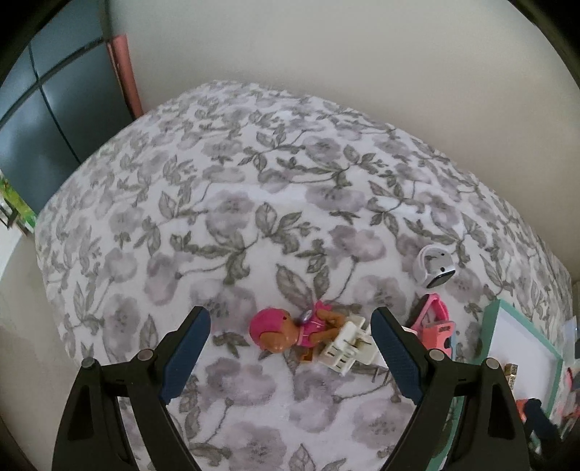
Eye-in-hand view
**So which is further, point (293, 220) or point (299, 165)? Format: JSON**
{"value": "point (299, 165)"}

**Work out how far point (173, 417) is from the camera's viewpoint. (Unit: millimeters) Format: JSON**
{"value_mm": 148}

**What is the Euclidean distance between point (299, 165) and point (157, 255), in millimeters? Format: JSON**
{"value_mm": 227}

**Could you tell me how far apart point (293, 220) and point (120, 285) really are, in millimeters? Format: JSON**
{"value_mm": 227}

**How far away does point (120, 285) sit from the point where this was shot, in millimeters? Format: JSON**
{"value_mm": 211}

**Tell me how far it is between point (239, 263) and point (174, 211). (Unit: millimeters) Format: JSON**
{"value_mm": 123}

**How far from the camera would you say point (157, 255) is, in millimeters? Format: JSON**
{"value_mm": 232}

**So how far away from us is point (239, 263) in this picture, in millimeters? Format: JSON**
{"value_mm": 230}

